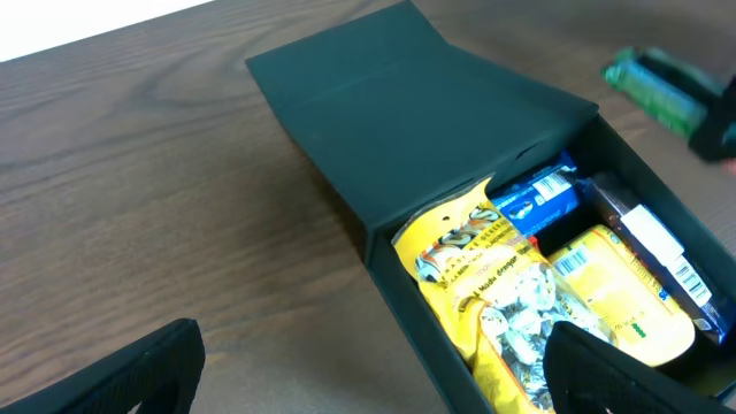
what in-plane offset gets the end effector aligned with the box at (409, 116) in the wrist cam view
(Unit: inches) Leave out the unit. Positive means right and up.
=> (1.3, 0.2)
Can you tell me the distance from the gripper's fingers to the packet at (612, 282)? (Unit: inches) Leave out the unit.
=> 9.0
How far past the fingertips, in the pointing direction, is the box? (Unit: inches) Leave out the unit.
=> 9.3
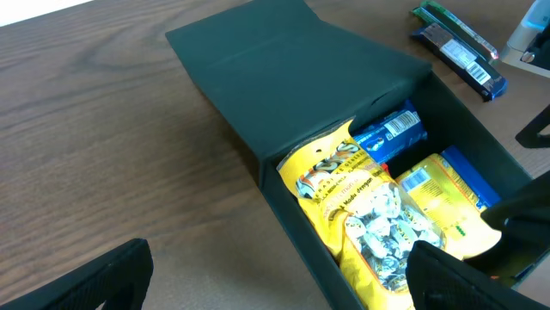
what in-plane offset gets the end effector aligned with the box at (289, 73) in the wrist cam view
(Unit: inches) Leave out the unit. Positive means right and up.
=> (0.5, 0.7)
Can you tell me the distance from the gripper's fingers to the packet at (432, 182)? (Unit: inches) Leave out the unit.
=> 8.8
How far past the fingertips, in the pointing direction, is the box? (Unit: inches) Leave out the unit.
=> 9.4
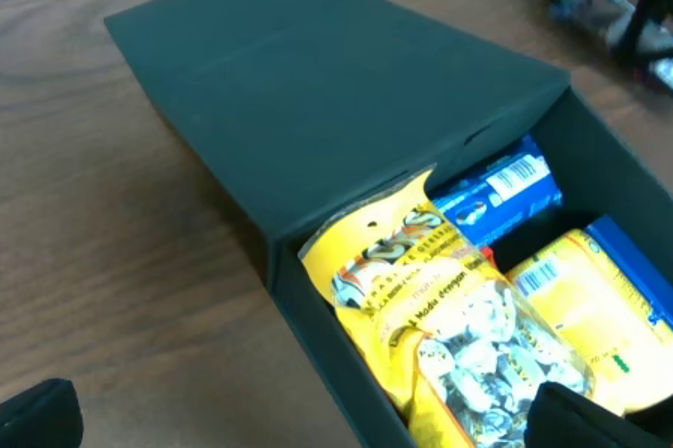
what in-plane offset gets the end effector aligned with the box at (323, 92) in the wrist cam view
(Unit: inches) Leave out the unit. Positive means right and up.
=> (0.6, 0.7)
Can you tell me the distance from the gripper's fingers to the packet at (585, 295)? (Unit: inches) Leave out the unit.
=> 8.8
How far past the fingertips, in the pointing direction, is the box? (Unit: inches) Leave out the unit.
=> 9.3
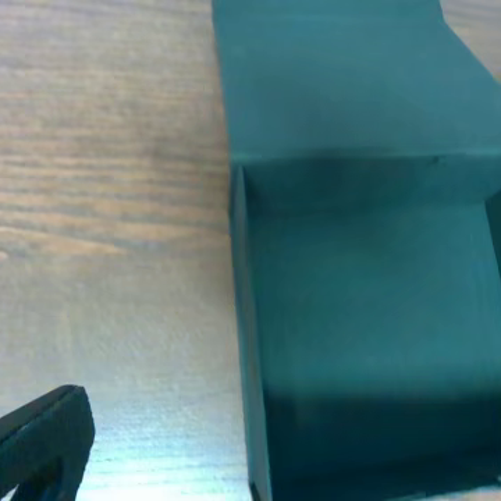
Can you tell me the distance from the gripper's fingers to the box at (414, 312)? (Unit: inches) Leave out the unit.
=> 9.5
